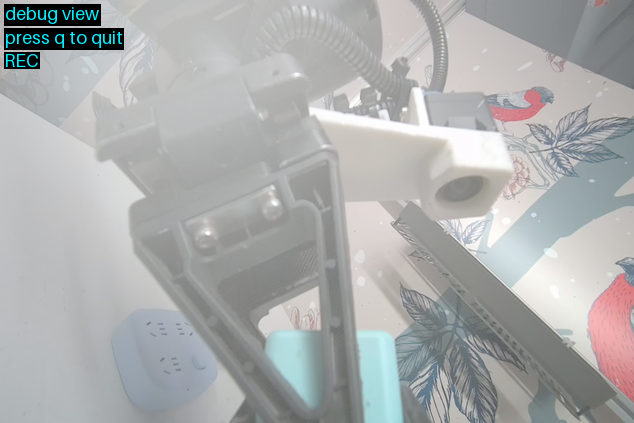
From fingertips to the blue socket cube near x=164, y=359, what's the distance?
0.267 m.
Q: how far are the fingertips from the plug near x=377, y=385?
0.026 m.
